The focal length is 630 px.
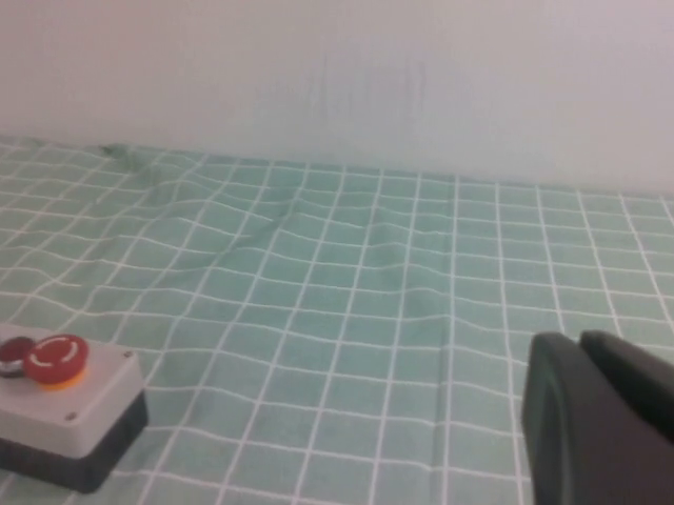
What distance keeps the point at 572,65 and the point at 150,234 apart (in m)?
0.494

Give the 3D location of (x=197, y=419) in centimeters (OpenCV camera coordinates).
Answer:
(-9.6, 11.7, 46.7)

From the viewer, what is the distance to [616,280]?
2.031 feet

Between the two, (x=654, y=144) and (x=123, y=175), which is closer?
(x=654, y=144)

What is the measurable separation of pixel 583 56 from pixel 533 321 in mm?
318

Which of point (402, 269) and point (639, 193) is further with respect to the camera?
point (639, 193)

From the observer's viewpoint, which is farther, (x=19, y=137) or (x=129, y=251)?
(x=19, y=137)

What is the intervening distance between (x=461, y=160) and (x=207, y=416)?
47.8 cm

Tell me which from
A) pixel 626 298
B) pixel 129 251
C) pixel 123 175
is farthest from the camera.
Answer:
pixel 123 175

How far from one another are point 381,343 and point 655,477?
499mm

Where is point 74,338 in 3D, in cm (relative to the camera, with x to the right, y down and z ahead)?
(-16.6, 5.1, 41.9)

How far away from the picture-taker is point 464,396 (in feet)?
1.597

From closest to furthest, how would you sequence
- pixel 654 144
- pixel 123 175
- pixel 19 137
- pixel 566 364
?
pixel 566 364 → pixel 654 144 → pixel 123 175 → pixel 19 137

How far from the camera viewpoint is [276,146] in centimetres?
84.0

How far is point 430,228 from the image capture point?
2.298ft

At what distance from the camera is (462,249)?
66.5cm

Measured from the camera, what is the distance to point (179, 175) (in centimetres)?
80.7

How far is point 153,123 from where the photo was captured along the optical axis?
2.828ft

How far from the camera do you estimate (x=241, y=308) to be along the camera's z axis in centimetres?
57.9

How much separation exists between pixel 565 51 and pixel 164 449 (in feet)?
1.876

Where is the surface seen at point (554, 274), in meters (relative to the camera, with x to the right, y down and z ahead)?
(0.222, 0.014, 0.628)

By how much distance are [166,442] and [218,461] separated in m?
0.041

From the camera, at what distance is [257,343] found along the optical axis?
0.538 metres
